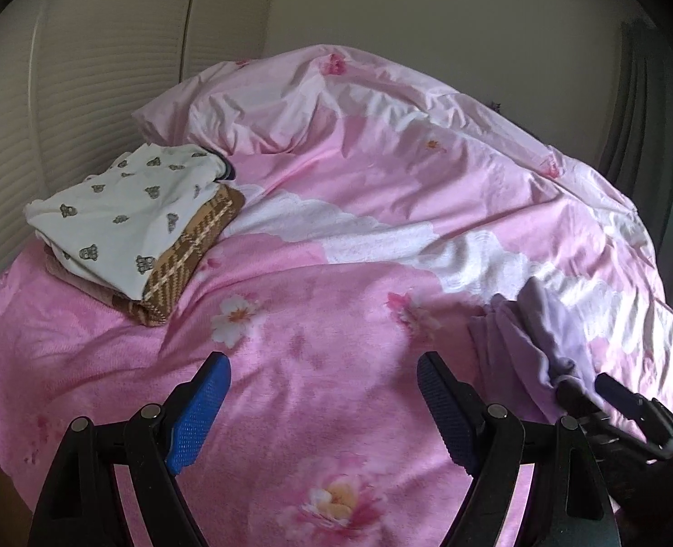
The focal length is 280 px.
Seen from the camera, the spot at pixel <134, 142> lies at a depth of 959 millimetres.
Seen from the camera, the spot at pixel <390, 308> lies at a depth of 283 millimetres.
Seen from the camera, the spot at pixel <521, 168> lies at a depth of 503 millimetres.
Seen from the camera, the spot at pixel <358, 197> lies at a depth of 444 millimetres.
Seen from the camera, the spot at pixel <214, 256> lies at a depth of 305 millimetres.
